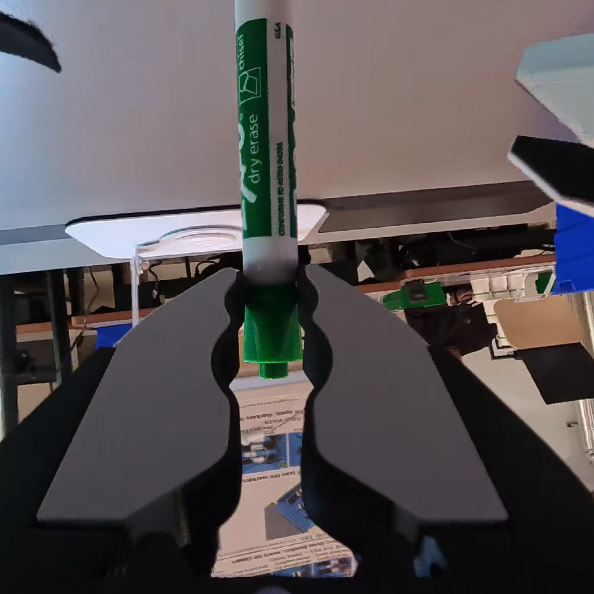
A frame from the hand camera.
Seen from the camera, the point at 25,457 lies at a depth of 7 cm.
The camera sees the point at 37,380 at a depth of 174 cm.
The point at 136,222 and the point at 551,96 differ in depth, and the closer of them is the point at 551,96.
